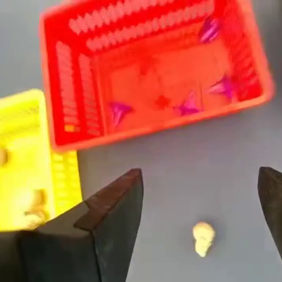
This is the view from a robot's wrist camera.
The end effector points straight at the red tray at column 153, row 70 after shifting 3 centimetres to the left and 3 centimetres up.
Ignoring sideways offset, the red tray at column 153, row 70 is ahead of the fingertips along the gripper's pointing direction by 15 centimetres.
